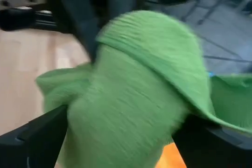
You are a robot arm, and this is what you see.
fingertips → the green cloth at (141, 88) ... 42 millimetres
